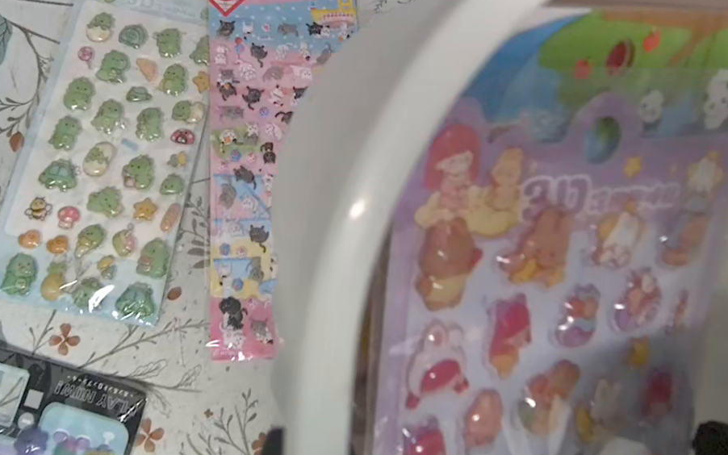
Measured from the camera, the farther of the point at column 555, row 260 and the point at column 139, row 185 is the point at column 139, row 185.
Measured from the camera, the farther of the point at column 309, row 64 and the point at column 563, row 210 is the point at column 309, row 64.
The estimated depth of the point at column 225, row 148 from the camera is 31 centimetres.
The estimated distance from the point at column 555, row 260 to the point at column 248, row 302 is 21 centimetres.
